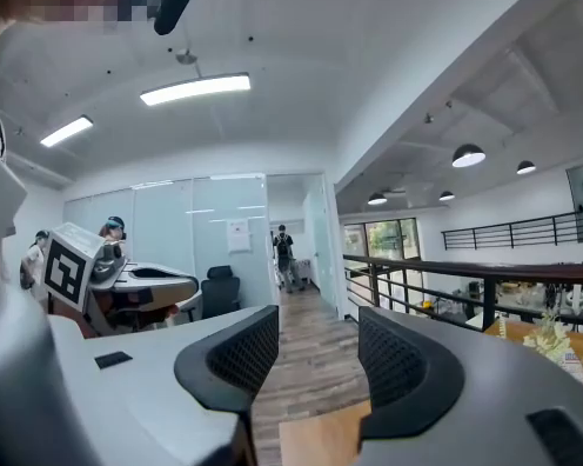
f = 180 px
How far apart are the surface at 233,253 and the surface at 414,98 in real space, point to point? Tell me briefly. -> Approximately 2.66 m.
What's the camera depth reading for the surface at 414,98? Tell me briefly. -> 0.85 m.
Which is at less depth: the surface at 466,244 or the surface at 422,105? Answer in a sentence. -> The nearer one is the surface at 422,105.
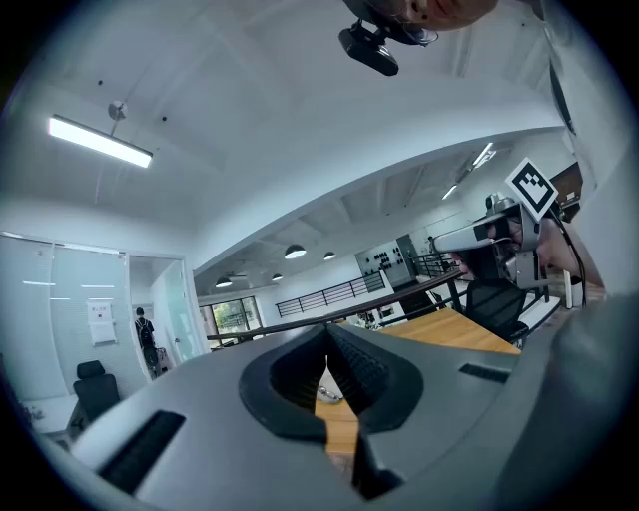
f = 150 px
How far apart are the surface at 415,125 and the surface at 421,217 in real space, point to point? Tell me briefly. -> Approximately 6.61 m.
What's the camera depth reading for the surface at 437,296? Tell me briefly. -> 4.62 m.
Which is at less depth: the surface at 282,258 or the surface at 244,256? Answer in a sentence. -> The nearer one is the surface at 244,256.
